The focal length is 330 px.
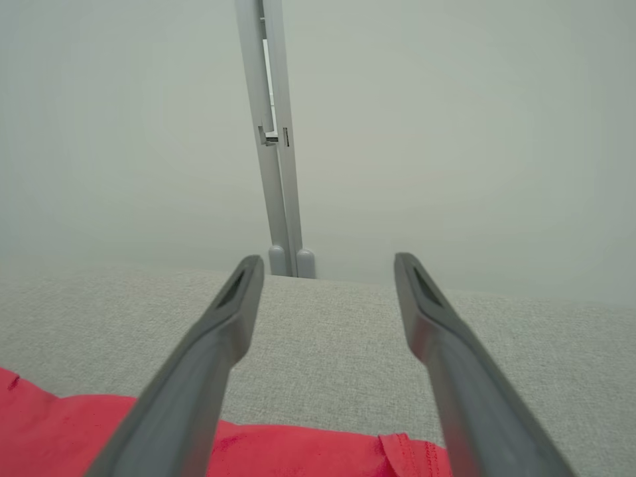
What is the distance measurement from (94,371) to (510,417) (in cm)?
34.0

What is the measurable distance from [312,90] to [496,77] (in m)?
0.30

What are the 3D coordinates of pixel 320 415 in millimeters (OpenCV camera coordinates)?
(2, 132, 243)

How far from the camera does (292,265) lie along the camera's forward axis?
30.14 inches

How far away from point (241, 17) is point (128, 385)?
0.57 metres

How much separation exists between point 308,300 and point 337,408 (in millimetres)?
143

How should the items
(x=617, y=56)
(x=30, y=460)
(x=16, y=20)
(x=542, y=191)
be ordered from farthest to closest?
(x=16, y=20) > (x=542, y=191) > (x=617, y=56) > (x=30, y=460)

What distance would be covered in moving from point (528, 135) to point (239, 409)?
0.58 meters

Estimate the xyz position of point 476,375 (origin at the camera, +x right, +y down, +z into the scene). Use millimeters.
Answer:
(32, 28, 66)

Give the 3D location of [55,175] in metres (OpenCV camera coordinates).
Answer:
(-0.651, -0.156, 0.790)

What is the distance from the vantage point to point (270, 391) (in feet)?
0.86

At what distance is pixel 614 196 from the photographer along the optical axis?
0.55 m

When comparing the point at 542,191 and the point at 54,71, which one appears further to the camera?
the point at 54,71

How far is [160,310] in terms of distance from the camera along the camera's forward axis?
1.201 ft

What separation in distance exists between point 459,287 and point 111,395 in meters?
0.64

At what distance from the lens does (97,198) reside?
79.6cm

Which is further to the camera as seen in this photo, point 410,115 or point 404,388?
point 410,115

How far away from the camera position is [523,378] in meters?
0.27

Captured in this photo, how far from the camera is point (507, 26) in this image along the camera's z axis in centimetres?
47.2

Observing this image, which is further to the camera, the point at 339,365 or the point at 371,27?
the point at 371,27

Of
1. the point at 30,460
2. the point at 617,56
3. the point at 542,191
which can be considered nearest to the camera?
the point at 30,460

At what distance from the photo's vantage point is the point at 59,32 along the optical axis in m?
0.62

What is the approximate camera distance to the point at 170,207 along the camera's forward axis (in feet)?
2.51
